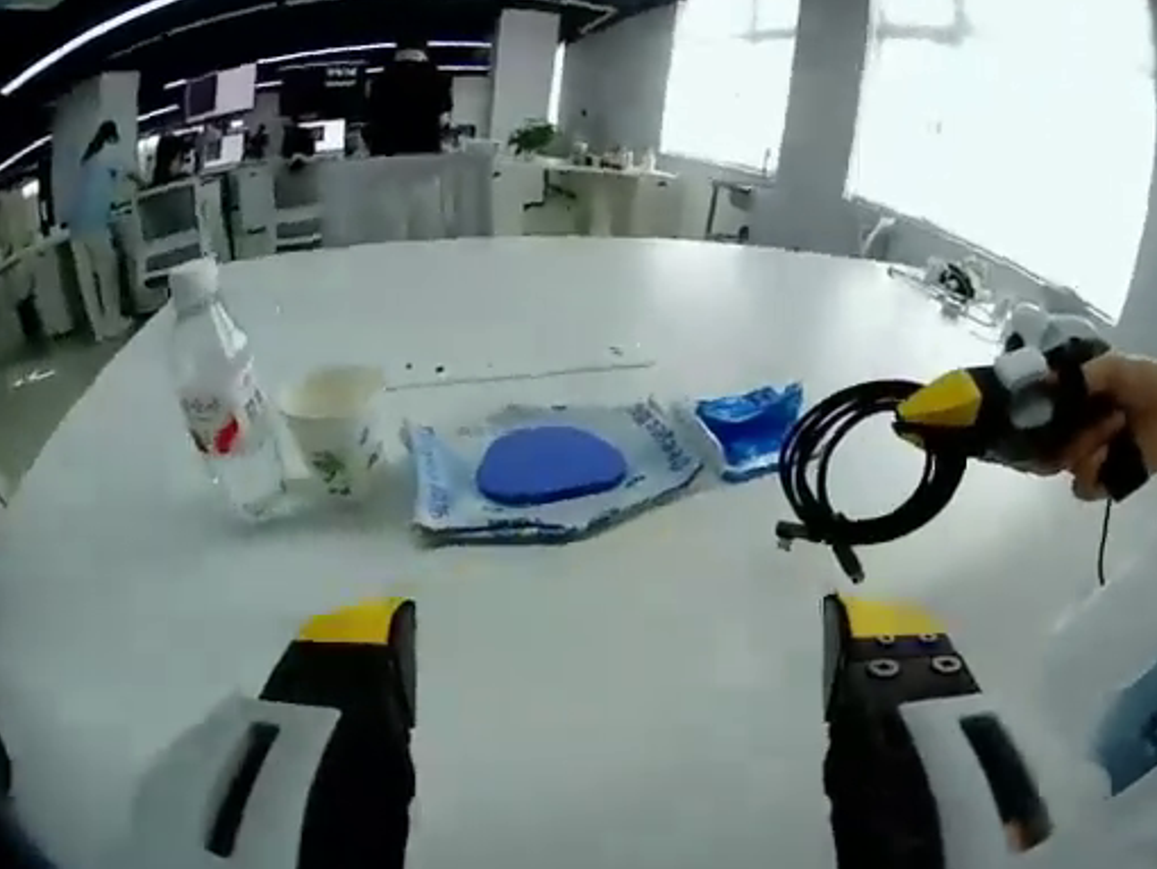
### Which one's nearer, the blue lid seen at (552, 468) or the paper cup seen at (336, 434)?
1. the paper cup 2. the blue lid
1

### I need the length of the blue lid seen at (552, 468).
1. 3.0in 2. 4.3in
2

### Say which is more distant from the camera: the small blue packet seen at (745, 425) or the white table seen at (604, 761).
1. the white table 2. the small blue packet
2

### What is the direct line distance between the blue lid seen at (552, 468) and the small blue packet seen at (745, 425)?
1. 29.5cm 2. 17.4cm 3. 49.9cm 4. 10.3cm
2

